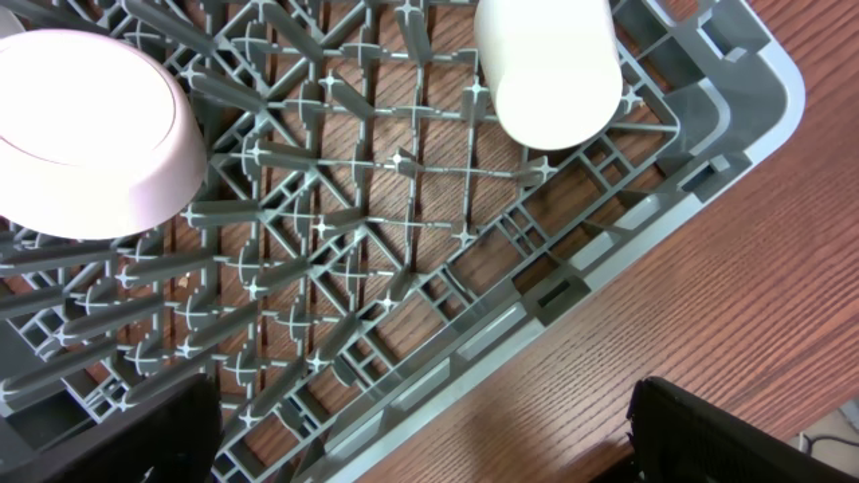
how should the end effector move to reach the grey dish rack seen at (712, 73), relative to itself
The displacement from the fingertips to the grey dish rack seen at (712, 73) in the end-effector frame is 151 mm to the right, 57 mm up and 175 mm forward.

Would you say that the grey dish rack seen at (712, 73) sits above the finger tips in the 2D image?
Yes.

